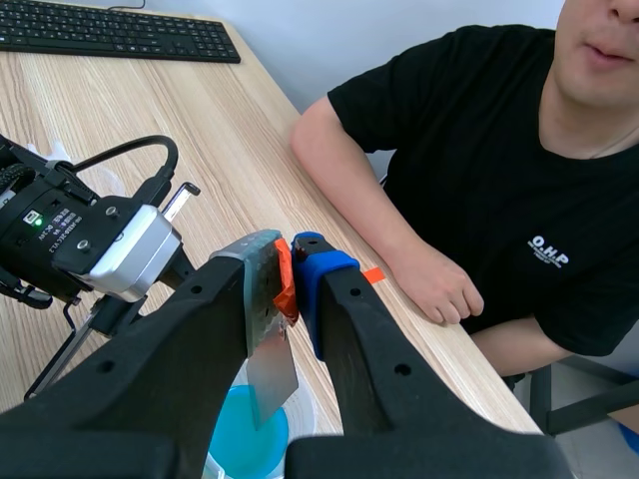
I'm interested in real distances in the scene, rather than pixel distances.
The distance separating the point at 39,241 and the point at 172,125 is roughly 40.5 cm.
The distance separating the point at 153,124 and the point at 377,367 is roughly 59.2 cm.
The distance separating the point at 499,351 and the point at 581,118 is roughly 38.9 cm.
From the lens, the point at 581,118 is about 45.3 cm away.
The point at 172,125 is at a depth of 57.6 cm.
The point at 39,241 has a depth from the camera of 21.5 cm.
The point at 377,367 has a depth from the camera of 6.6 cm.
